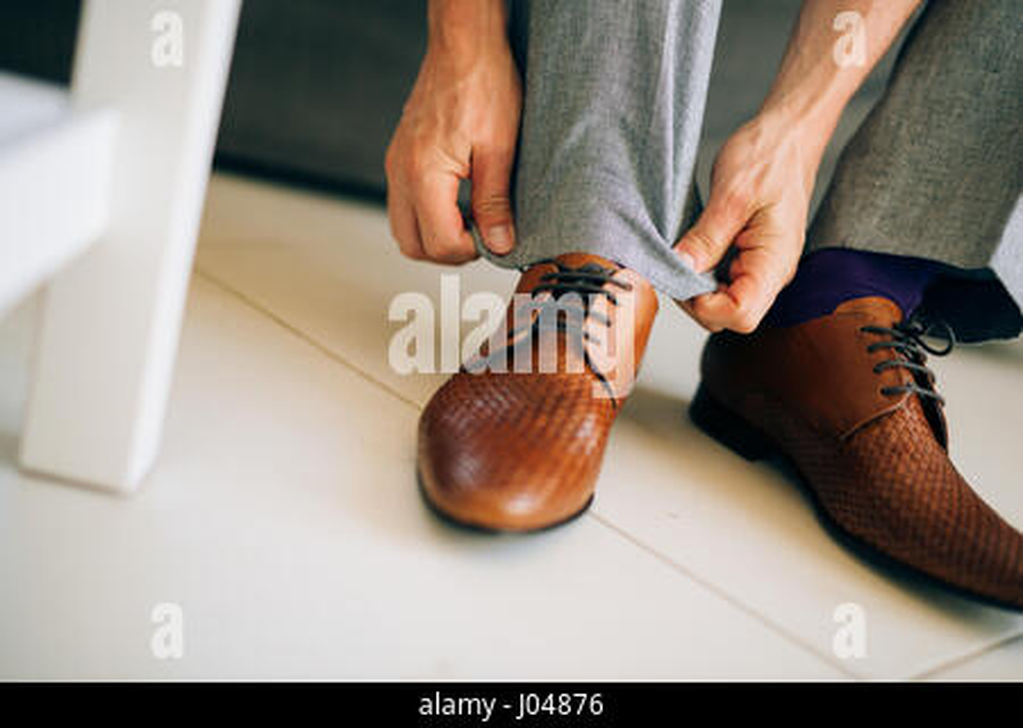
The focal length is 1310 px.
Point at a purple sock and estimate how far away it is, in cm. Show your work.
Position in the image: (851, 283)
Edge pixels: (778, 296), (944, 267)
Size in pixels = sqrt((944 - 778)^2 + (296 - 267)^2) = 169 px
Physical size ≈ 11.3 cm
Depth = focal length * physical size / size in pixels = 1310 * 11.3 / 169 = 87.6 cm
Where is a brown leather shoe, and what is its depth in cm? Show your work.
Position in the image: (537, 399)
Edge pixels: (460, 522), (619, 267)
Size in pixels = sqrt((619 - 460)^2 + (522 - 267)^2) = 301 px
Physical size ≈ 17.7 cm
Depth = focal length * physical size / size in pixels = 1310 * 17.7 / 301 = 77.0 cm
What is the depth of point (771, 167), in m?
0.837
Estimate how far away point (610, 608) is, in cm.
71.0
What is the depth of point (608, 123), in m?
0.809
